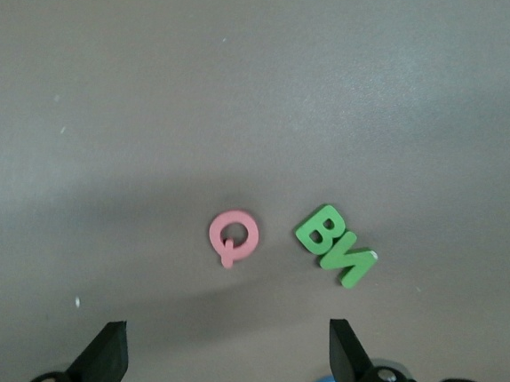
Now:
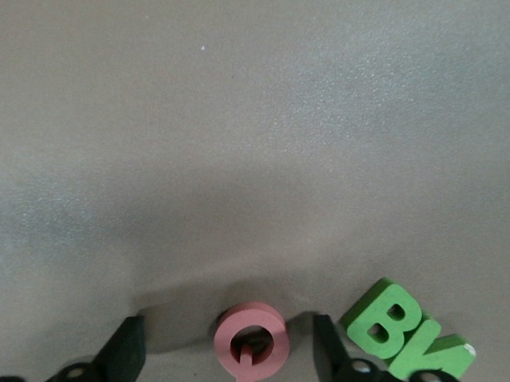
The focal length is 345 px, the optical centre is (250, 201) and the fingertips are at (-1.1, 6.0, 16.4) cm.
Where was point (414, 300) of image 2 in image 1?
[341, 217]
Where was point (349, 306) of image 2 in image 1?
[300, 220]
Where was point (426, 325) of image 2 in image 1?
[347, 235]
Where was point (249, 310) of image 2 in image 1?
[234, 212]
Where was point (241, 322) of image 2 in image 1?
[228, 218]
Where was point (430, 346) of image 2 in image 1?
[349, 249]
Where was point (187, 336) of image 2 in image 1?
[192, 227]
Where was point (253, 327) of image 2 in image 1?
[235, 222]
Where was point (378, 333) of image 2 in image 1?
[316, 236]
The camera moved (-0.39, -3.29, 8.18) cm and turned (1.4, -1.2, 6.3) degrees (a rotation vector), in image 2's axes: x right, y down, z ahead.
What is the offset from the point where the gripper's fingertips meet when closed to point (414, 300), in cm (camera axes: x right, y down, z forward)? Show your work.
Same point in image 1: (341, 217)
Lens distortion: small
Corrected for the turn = (341, 217) rotated by (-1.4, 1.2, -6.3) degrees = (351, 215)
Shift in y = 215 - 300 = -85 px
Pixels from centre = 215 - 201 = 14 px
Depth = (focal length * move down - pixels from centre * move ahead) / shift = (345 * (-3.29) - 14 * 8.18) / (-85) = (-1135.05 - 114.52) / (-85) = -1249.57 / (-85) = 14.7 cm
Right of the camera = (x - centre x) * depth / focal length = (414 - 250) * 14.7 / 345 = 7.0 cm
Down from the camera = (y - centre y) * depth / focal length = (300 - 201) * 14.7 / 345 = 4.2 cm
Offset = (right, down, depth) - fingertips = (7.0, 4.2, 14.7) - (-1.1, 6.0, 16.4) = (8.1, -1.8, -1.7) cm
Would the fingertips close on that exact spot? no
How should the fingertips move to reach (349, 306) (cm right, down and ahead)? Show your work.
Same point in image 1: (300, 220)
Lens distortion: small
Corrected for the turn = (300, 220) rotated by (-1.4, 1.2, -6.3) degrees = (310, 222)
Shift in y = 222 - 306 = -84 px
Pixels from centre = 222 - 201 = 21 px
Depth = (focal length * move down - pixels from centre * move ahead) / shift = (345 * (-3.29) - 21 * 8.18) / (-84) = (-1135.05 - 171.78) / (-84) = -1306.83 / (-84) = 15.6 cm
Right of the camera = (x - centre x) * depth / focal length = (349 - 250) * 15.6 / 345 = 4.5 cm
Down from the camera = (y - centre y) * depth / focal length = (306 - 201) * 15.6 / 345 = 4.7 cm
Offset = (right, down, depth) - fingertips = (4.5, 4.7, 15.6) - (-1.1, 6.0, 16.4) = (5.6, -1.3, -0.8) cm
Would the fingertips close on that exact spot? no
